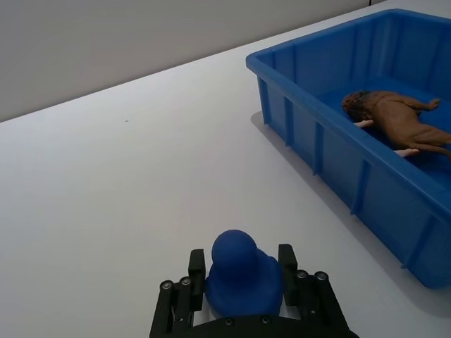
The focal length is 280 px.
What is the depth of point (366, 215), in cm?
18.0
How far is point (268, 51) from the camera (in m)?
0.257
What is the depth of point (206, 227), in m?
0.208
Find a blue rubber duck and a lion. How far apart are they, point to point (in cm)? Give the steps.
Blue rubber duck: at (240, 282), depth ≈ 14.8 cm
Lion: at (401, 123), depth ≈ 21.2 cm
Gap in the image plane ≈ 15.8 cm
Depth gap = 21.2 − 14.8 = 6.4 cm
Straight-line distance = √(gap in the image plane² + depth gap²) = √(15.8² + 6.4²) = 17.0 cm
